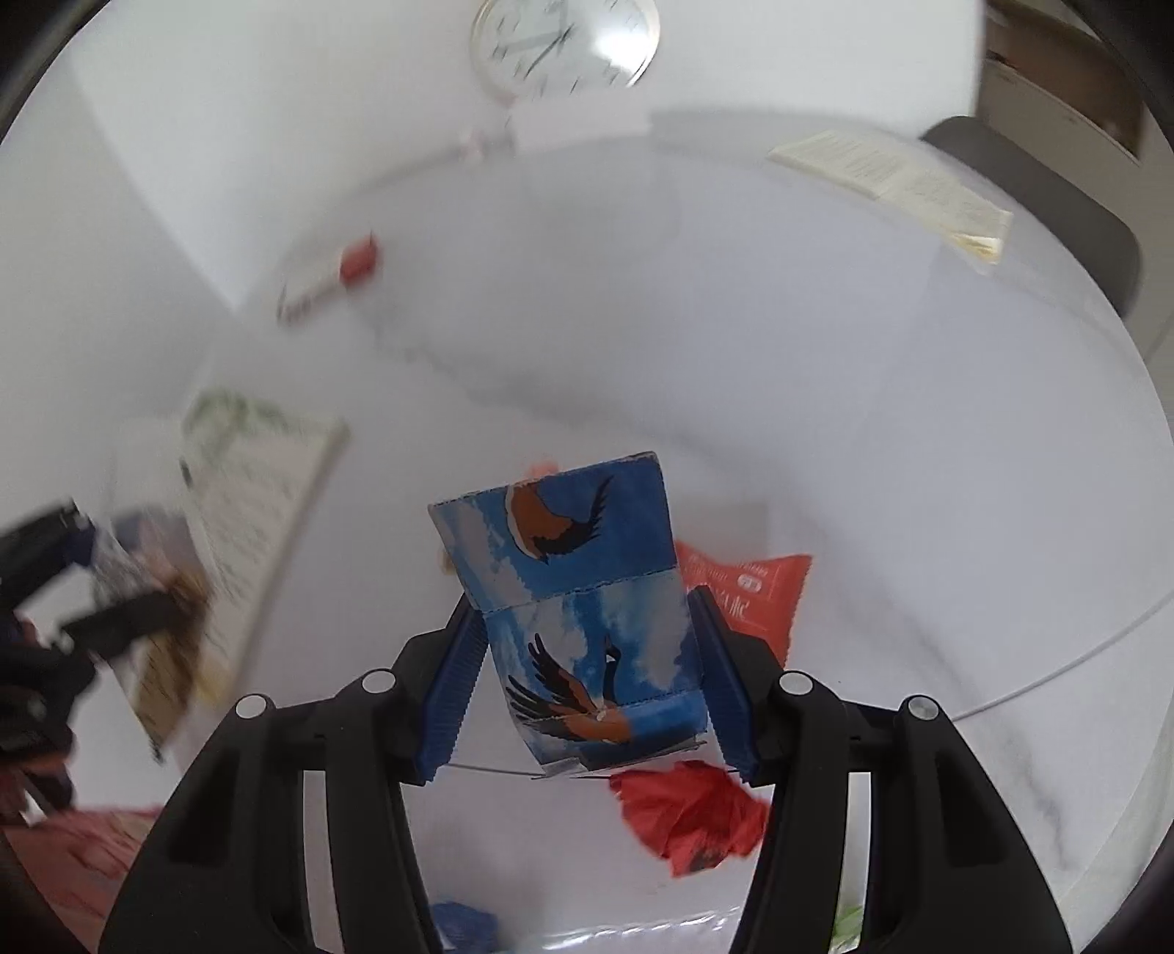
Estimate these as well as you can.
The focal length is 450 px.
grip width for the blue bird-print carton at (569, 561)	4.8 centimetres
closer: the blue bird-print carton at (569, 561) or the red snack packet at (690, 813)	the blue bird-print carton
